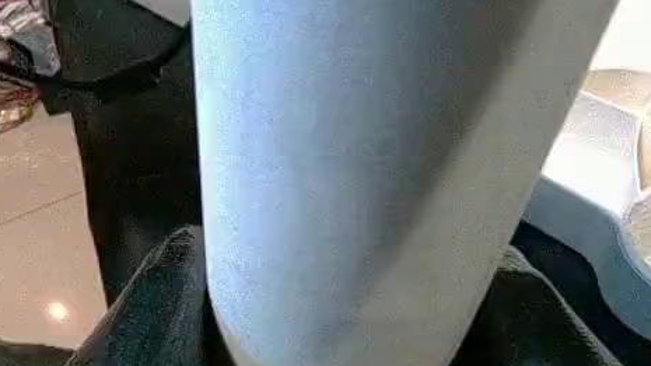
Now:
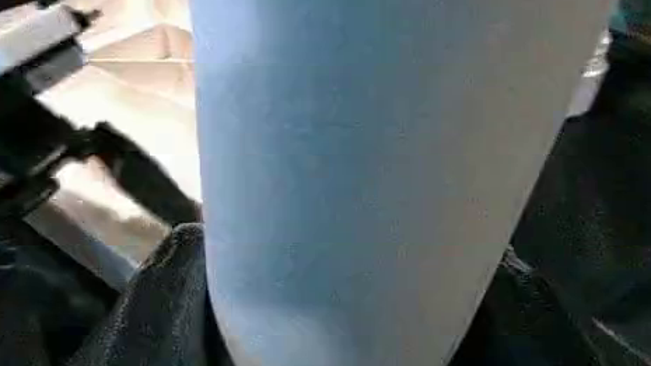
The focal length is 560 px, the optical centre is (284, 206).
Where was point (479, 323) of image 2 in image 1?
on the gripper
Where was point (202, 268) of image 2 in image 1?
on the gripper
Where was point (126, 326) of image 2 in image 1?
on the gripper
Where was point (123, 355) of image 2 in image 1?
on the gripper
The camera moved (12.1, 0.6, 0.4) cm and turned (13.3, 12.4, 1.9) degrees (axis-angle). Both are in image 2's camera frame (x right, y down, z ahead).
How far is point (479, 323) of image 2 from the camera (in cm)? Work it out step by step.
Same point in image 1: it moves with the camera, so can't triangulate
Depth by eye ≈ 8.1 cm
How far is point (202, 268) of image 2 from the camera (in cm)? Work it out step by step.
Same point in image 1: it moves with the camera, so can't triangulate
Depth by eye ≈ 8.5 cm
